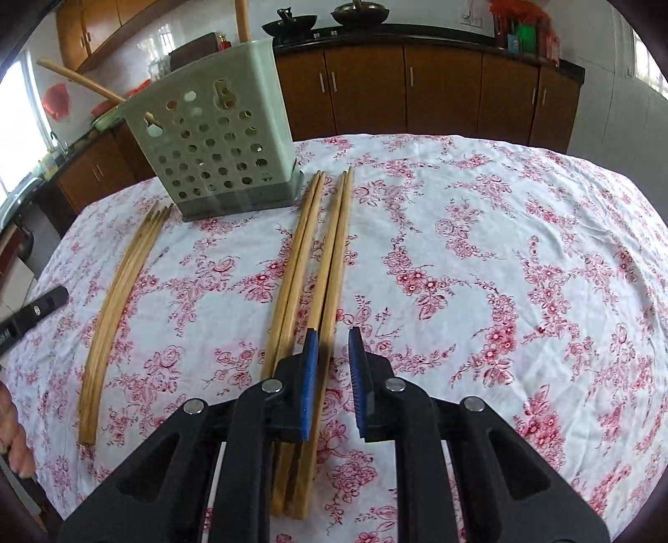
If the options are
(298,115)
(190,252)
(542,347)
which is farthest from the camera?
(298,115)

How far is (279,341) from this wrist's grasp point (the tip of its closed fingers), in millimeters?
31

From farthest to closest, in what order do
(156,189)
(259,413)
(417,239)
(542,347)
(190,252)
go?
(156,189) → (190,252) → (417,239) → (542,347) → (259,413)

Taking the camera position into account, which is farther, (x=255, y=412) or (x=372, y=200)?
(x=372, y=200)

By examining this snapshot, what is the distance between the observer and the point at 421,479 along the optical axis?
1.62 inches

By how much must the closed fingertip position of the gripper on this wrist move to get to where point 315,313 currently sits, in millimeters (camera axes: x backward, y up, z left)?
(-15, 13, 11)

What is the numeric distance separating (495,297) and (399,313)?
6.3 centimetres

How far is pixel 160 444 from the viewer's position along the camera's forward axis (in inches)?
1.85

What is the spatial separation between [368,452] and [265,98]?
0.707ft

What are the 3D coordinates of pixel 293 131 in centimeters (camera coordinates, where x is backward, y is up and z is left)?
(-122.5, 74.7, 21.4)

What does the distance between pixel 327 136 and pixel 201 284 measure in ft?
4.25

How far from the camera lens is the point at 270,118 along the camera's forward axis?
15.6 cm

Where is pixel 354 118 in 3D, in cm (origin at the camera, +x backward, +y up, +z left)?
(-115.6, 78.3, -10.7)

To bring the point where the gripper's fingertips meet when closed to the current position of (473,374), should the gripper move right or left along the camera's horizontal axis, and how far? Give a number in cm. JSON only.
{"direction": "right", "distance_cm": 7.1}

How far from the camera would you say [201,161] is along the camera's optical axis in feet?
0.59

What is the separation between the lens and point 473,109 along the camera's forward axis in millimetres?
1011

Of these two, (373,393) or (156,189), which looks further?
(156,189)

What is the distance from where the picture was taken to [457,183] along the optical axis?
0.702 ft

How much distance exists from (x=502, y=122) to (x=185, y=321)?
1605mm

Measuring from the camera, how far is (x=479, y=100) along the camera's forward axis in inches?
37.98

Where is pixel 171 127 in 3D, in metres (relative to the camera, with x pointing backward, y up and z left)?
(-0.149, 0.112, 0.126)

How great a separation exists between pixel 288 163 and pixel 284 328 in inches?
5.33

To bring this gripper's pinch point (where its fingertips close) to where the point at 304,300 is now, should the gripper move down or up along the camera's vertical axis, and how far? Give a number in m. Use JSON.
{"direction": "up", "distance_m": 0.019}

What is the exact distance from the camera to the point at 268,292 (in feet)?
0.53

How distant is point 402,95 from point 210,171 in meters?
1.23

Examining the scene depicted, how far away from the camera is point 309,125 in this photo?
1196 millimetres

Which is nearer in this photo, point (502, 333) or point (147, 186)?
point (502, 333)
